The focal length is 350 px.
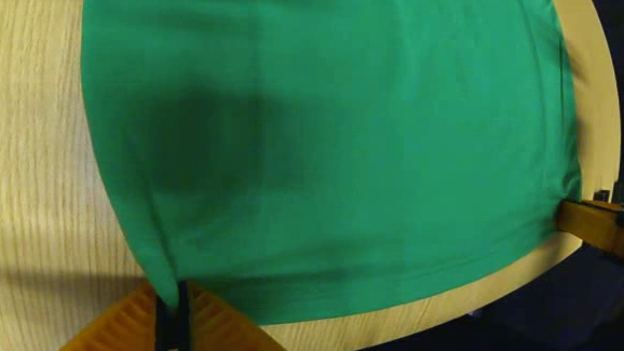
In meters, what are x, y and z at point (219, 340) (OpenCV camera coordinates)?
(-0.025, 0.063, 0.101)

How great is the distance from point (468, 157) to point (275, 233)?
12.9 centimetres

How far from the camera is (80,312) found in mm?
121

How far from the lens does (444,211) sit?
191 mm

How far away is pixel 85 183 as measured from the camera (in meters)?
0.116

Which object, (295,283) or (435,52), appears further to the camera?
(435,52)

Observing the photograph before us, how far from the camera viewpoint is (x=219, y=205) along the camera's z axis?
136 millimetres

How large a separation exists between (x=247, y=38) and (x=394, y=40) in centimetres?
8.0

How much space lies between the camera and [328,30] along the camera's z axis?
0.149m

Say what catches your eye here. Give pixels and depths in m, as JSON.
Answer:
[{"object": "green shirt", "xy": [319, 79], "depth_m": 0.149}]

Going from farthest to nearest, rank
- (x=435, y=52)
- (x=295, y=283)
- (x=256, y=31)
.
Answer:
(x=435, y=52) → (x=295, y=283) → (x=256, y=31)

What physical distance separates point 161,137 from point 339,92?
0.082 m

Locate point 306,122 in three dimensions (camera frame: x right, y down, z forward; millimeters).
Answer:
(-2, -25, 148)

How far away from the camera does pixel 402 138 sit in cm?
17.2

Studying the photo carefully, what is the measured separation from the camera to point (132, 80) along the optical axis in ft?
0.380

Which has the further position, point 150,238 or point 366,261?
point 366,261

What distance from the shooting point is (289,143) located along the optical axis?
14.6 centimetres

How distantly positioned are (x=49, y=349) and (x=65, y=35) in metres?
0.174
